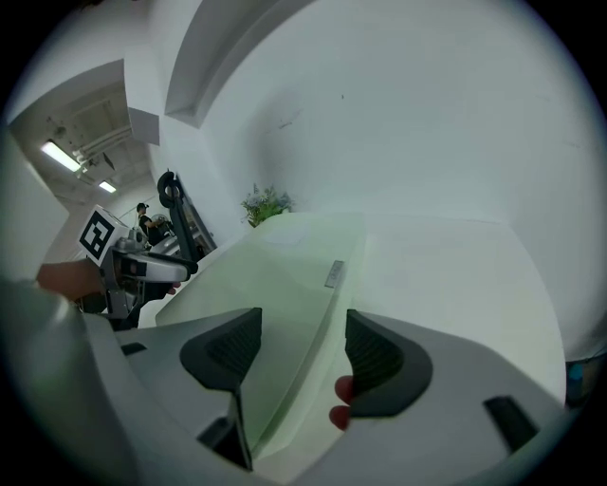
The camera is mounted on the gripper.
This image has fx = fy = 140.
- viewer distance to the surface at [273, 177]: 18 inches
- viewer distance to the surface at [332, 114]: 10 inches
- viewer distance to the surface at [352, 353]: 3 inches
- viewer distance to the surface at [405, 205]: 11 inches
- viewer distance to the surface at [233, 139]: 18 inches
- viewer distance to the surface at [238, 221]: 33 inches
